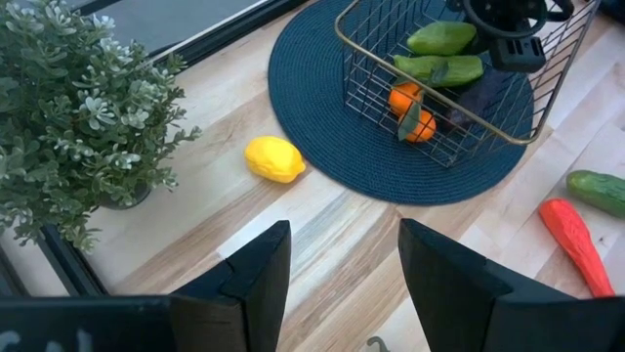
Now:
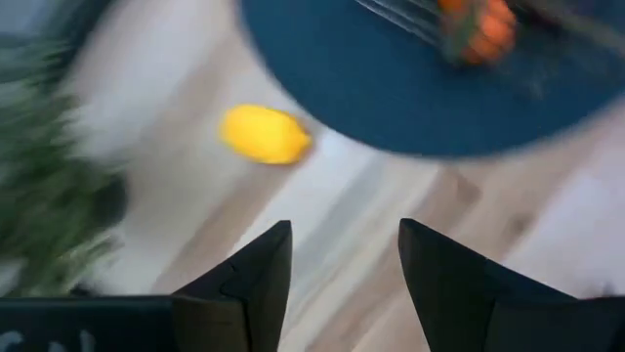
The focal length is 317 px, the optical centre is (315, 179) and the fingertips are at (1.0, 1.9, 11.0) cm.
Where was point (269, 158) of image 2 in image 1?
[277, 172]
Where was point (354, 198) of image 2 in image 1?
[325, 216]
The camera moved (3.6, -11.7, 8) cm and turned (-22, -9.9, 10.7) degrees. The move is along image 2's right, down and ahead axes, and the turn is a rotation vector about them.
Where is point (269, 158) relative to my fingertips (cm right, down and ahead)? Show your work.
Match in image 1: (277, 172)
Lens distortion: small
Without the rotation = (277, 172) rotated by (22, 9.9, -10.7) degrees = (319, 46)
Disparity in y = 46 − 158 = -112 px
Pixels from centre = 46 − 179 = -133 px
Depth = (focal length × move down − pixels from centre × move ahead) / disparity = (317 × (-11.7) − (-133) × 8) / (-112) = (-3708.9 − (-1064)) / (-112) = -2644.9 / (-112) = 23.6 cm
Right of the camera = (x − centre x) × depth / focal length = (269 − 315) × 23.6 / 317 = -3.4 cm
Down from the camera = (y − centre y) × depth / focal length = (158 − 179) × 23.6 / 317 = -1.6 cm
Offset = (right, down, depth) − fingertips = (-3.4, -1.6, 23.6) − (1.0, 1.9, 11.0) = (-4.4, -3.5, 12.6) cm
Is that point where the fingertips would close? no
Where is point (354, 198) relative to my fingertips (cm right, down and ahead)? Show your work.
Match in image 1: (325, 216)
Lens distortion: small
Without the rotation = (325, 216) rotated by (22, 9.9, -10.7) degrees = (378, 84)
Disparity in y = 84 − 198 = -114 px
Pixels from centre = 84 − 179 = -95 px
Depth = (focal length × move down − pixels from centre × move ahead) / disparity = (317 × (-11.7) − (-95) × 8) / (-114) = (-3708.9 − (-760)) / (-114) = -2948.9 / (-114) = 25.9 cm
Right of the camera = (x − centre x) × depth / focal length = (354 − 315) × 25.9 / 317 = 3.2 cm
Down from the camera = (y − centre y) × depth / focal length = (198 − 179) × 25.9 / 317 = 1.6 cm
Offset = (right, down, depth) − fingertips = (3.2, 1.6, 25.9) − (1.0, 1.9, 11.0) = (2.2, -0.3, 14.9) cm
Is that point where the fingertips would close? no
